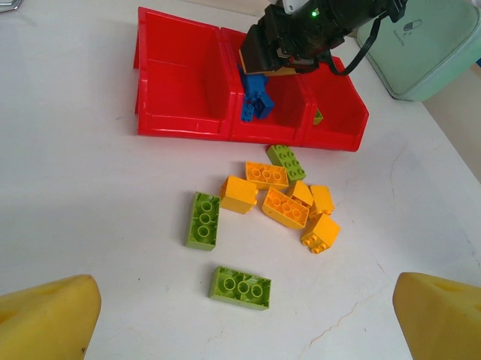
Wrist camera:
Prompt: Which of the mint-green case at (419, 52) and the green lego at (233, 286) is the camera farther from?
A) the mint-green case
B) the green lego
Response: A

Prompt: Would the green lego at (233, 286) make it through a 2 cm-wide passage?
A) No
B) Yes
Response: A

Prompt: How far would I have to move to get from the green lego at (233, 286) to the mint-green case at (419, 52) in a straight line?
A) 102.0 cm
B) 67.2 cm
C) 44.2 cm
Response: B

